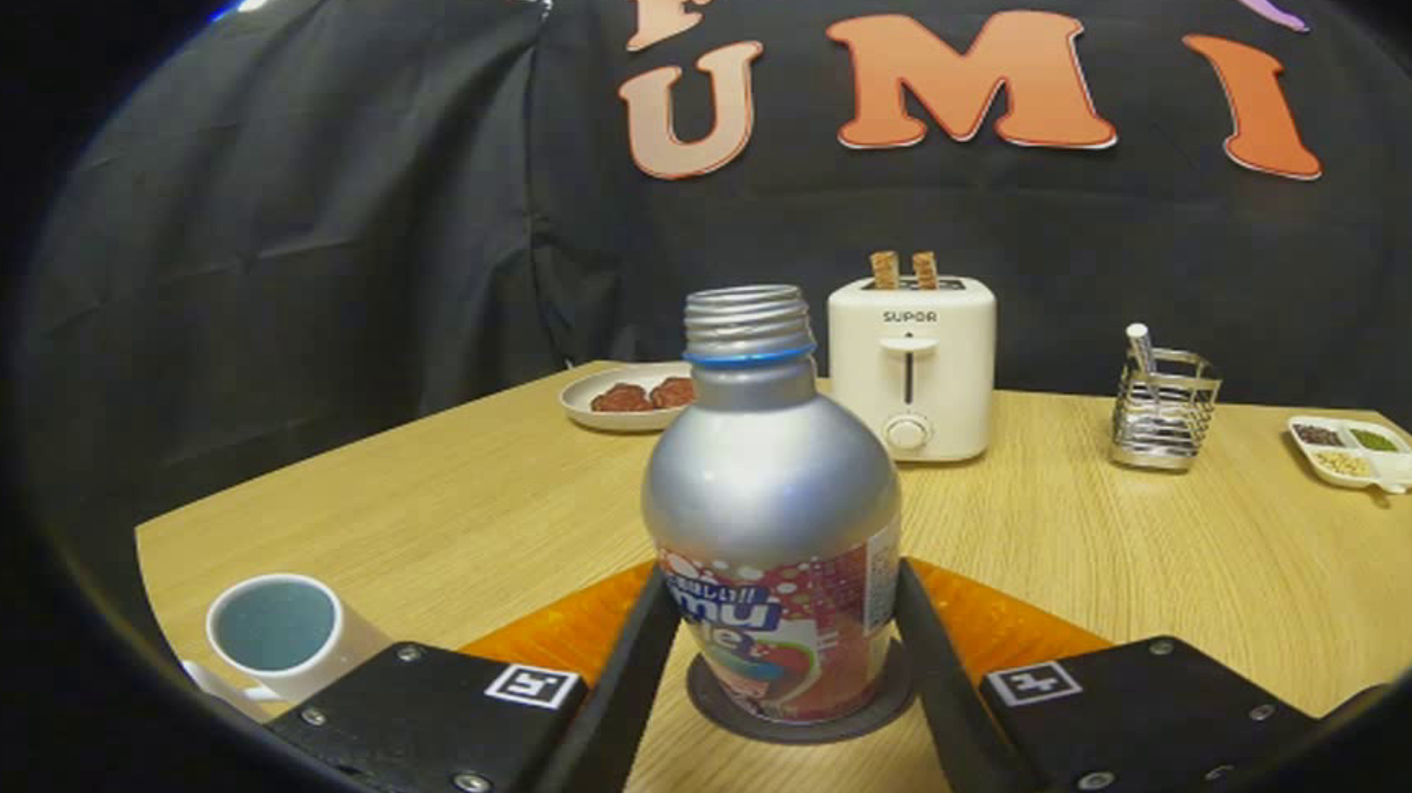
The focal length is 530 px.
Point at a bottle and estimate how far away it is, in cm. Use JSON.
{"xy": [767, 486], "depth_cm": 10.5}
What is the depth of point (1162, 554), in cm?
24.5
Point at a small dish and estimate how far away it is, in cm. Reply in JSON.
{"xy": [645, 372], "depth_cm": 68.2}
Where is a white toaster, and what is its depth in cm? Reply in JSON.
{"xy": [912, 339], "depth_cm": 36.7}
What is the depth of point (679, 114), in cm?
72.5
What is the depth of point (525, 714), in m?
0.064
